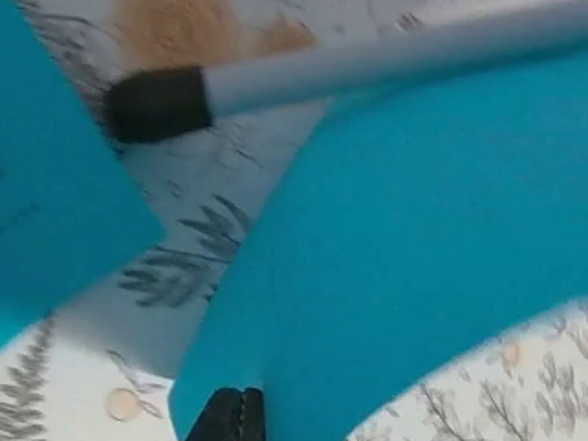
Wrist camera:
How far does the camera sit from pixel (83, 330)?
199 mm
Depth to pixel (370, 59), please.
192 mm
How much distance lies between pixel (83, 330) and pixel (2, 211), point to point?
36 mm
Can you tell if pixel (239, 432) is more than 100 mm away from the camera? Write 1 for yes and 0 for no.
0
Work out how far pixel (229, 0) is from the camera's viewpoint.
240 mm
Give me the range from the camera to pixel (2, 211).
186 mm
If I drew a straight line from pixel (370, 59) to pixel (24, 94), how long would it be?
86 mm
